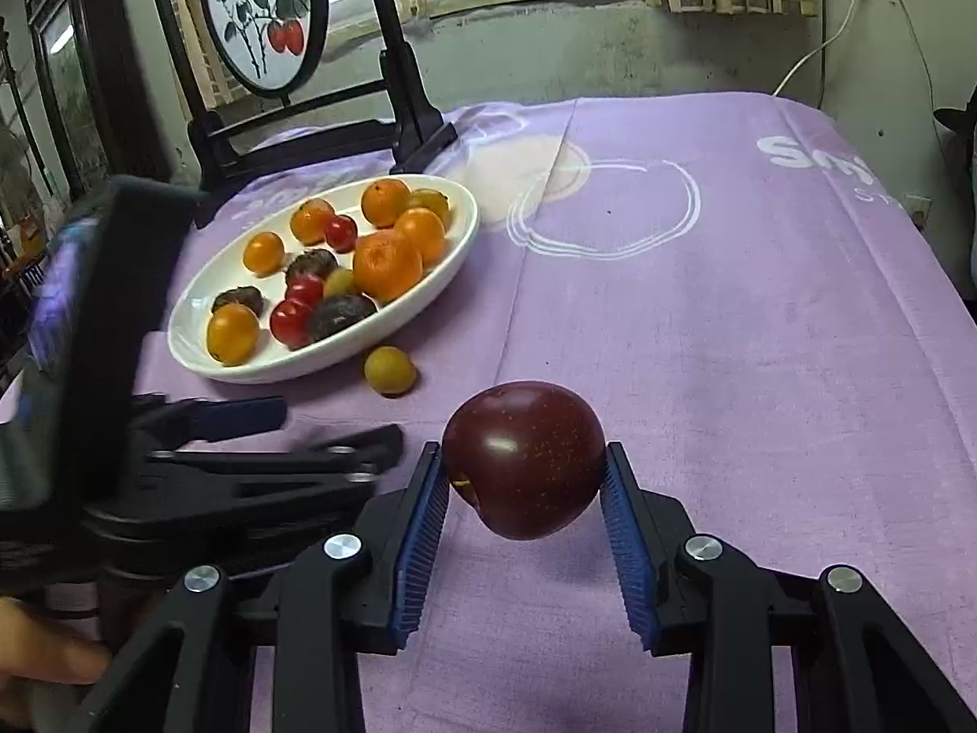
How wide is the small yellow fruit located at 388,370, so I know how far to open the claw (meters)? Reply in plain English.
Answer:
The small yellow fruit located at 388,370 has a width of 0.028 meters.
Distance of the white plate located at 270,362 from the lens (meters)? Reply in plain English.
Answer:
The white plate located at 270,362 is at a depth of 0.236 meters.
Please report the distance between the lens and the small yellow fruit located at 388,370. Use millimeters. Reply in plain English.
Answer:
Along the camera's viewing axis, the small yellow fruit located at 388,370 is 247 millimeters out.
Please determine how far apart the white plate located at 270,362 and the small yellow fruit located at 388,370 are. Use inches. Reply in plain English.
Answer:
The distance separating the white plate located at 270,362 and the small yellow fruit located at 388,370 is roughly 2.6 inches.
